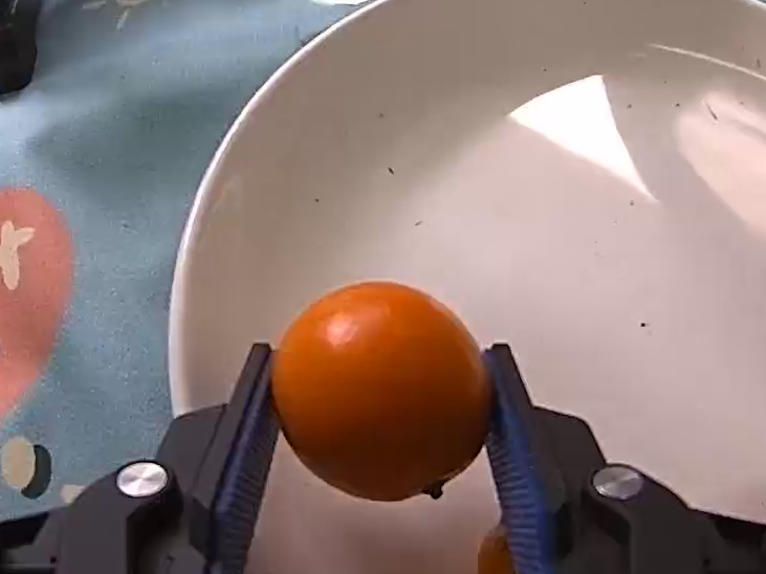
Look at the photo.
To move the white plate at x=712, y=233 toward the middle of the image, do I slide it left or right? Left.
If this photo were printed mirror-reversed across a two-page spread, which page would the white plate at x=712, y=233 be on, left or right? Left.
